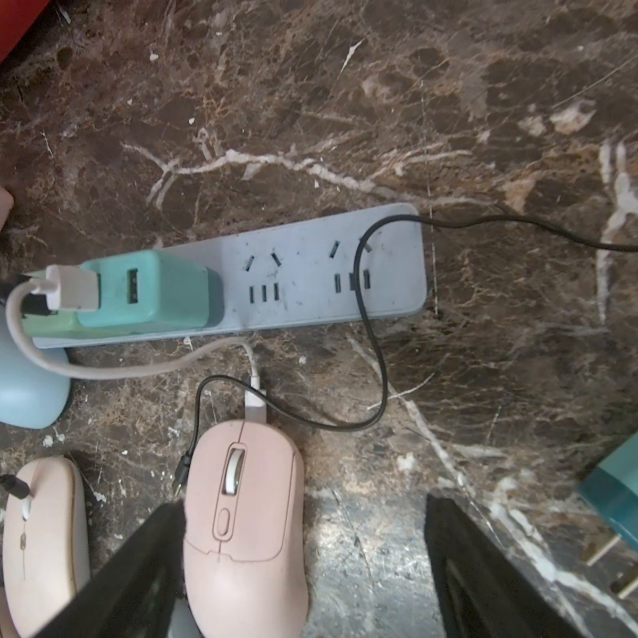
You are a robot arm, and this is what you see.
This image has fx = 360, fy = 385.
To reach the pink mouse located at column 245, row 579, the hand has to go left.
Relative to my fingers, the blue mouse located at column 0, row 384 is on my left.
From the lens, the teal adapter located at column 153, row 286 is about thirteen centimetres away.
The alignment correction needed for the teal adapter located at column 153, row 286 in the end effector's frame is six centimetres to the left and four centimetres up.
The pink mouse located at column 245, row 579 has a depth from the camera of sixteen centimetres.
